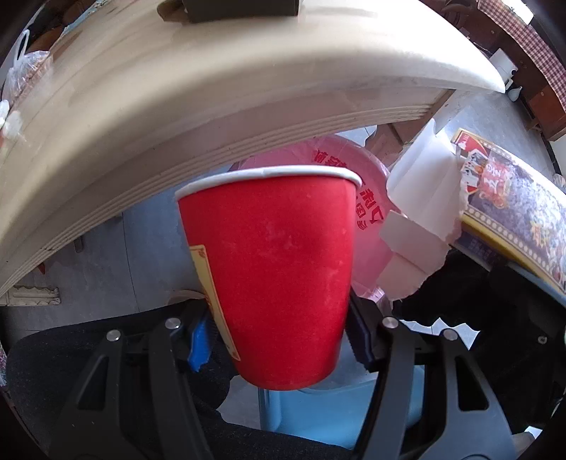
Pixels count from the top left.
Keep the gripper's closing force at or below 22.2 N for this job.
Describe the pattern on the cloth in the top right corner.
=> small red and white checks
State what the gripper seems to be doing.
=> holding a red paper cup
How far do you reckon the spot at pixel x=292, y=189 is from the red cup near x=272, y=269 (cm)?
=> 2.6 cm
What depth would a depth sensor at the camera report for the red cup near x=272, y=269 (cm)?
=> 6.8 cm
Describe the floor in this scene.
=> grey tiled floor
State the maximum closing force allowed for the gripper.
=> The maximum closing force allowed is 22.2 N.
